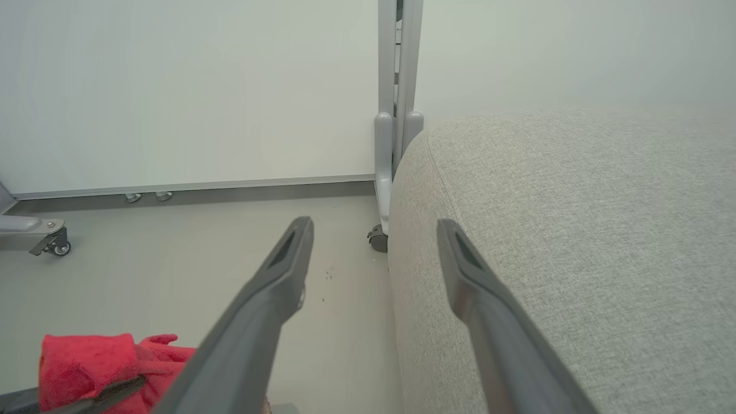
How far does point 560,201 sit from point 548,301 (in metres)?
0.094

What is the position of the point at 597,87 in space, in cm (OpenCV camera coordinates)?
(50.3, -26.2, 66.8)

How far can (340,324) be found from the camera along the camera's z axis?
0.547m

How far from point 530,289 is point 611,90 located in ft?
2.334

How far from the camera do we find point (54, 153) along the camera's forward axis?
0.667 meters

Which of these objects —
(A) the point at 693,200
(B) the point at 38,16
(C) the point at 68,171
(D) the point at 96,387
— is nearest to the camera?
(D) the point at 96,387

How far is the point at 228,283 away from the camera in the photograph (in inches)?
24.28

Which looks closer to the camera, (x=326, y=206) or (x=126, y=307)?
(x=126, y=307)

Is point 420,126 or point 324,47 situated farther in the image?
point 420,126

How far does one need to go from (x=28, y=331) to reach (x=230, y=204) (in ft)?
1.488

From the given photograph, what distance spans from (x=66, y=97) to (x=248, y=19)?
0.423 metres

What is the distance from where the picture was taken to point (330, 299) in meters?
0.585

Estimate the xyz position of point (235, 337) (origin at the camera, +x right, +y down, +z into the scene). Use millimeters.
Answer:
(-28, 28, 65)

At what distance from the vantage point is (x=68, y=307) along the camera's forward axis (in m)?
0.574

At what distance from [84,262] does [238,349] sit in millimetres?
860

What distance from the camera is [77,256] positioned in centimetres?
67.8

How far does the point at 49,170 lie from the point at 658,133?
44.41 inches

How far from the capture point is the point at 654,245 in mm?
202

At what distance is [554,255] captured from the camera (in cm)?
21.3

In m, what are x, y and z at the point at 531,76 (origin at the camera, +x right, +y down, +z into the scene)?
(0.342, -0.274, 0.643)

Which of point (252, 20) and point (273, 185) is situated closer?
point (252, 20)

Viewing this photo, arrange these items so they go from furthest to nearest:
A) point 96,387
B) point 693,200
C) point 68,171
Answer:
point 68,171, point 693,200, point 96,387

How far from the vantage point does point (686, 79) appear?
2.182ft
